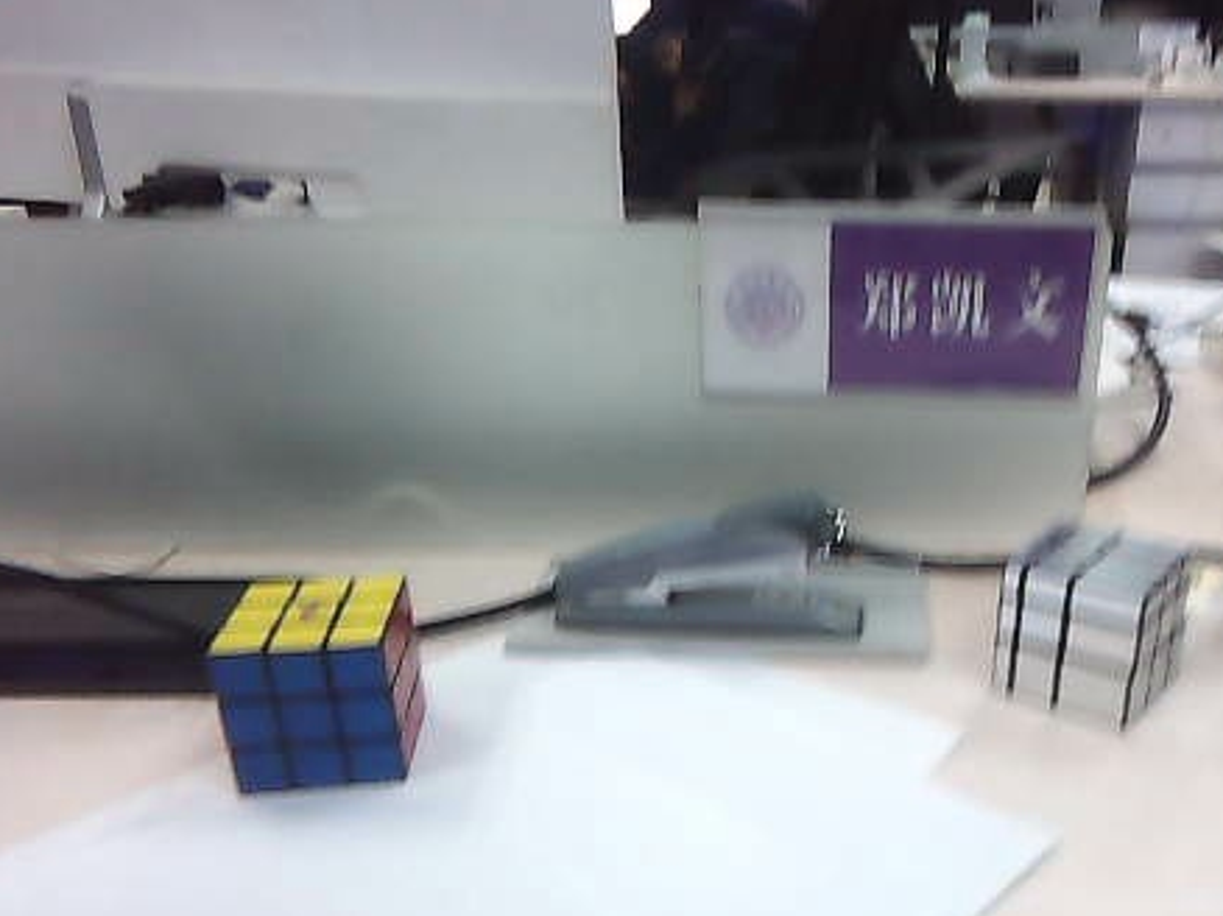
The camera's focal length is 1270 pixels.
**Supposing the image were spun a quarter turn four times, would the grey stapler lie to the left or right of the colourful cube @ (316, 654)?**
Right.

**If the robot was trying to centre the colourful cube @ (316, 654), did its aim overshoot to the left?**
No.

